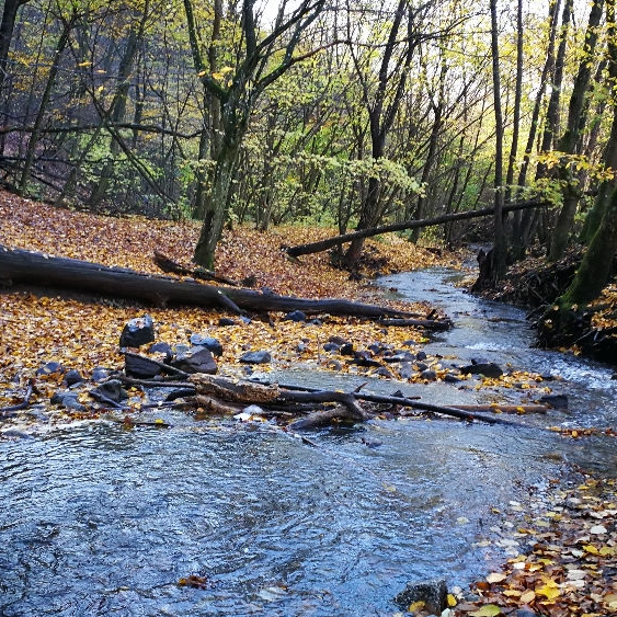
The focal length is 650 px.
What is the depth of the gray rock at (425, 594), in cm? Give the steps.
Opposite edges: (394, 599), (446, 599)
Real span ~ 33.5 cm
Span in the image = 446 - 394 = 52 px
Distance = focal length * real span / span in the image = 650 * 33.5 / 52 = 418.8 cm
